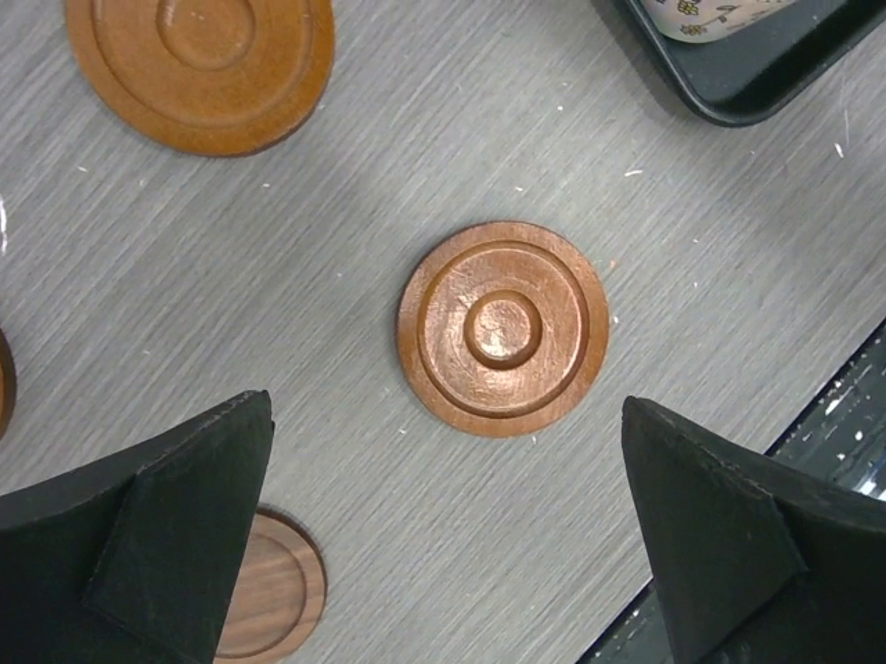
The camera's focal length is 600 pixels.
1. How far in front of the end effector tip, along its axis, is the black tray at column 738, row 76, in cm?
Looks like 22.2 cm.
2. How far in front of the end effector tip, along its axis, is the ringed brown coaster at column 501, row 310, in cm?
Looks like 12.1 cm.
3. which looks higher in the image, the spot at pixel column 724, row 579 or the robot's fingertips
The robot's fingertips are higher in the image.
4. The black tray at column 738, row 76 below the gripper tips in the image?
No.
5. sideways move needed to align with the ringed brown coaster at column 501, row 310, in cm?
Roughly 2.6 cm to the right.
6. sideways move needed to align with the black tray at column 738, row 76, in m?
0.151 m to the right, approximately.
